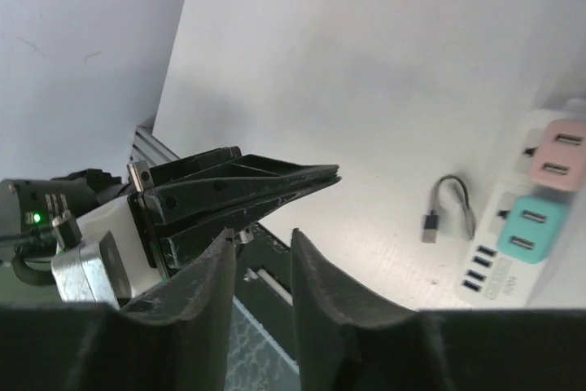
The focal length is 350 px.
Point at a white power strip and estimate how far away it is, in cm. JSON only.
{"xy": [497, 278], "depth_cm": 26.8}
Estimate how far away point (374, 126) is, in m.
0.373
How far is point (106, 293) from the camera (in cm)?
17.1
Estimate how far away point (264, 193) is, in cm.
22.7
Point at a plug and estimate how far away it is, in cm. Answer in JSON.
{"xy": [535, 219], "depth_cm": 21.5}
